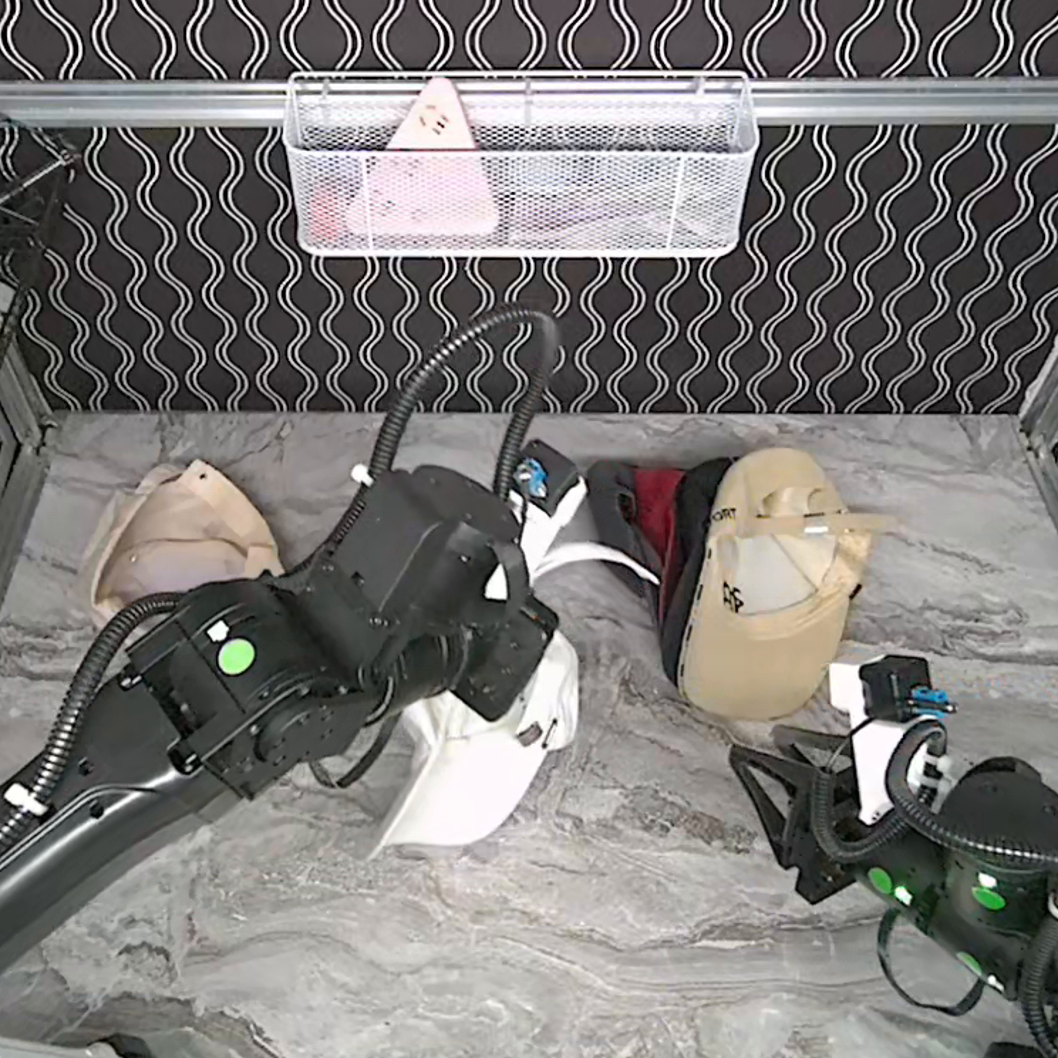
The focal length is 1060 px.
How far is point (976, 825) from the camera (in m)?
0.511
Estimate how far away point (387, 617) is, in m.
0.459
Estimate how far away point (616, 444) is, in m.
1.212
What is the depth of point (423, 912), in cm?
88.1
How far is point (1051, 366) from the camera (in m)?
1.206
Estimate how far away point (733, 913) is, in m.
0.878
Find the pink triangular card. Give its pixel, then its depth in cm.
(414, 196), 89.4 cm
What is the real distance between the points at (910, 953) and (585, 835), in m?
0.276
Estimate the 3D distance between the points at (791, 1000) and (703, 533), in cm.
38.4
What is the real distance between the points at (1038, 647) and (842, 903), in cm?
35.1
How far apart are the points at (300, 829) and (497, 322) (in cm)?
61.3
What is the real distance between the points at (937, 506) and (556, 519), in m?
0.752
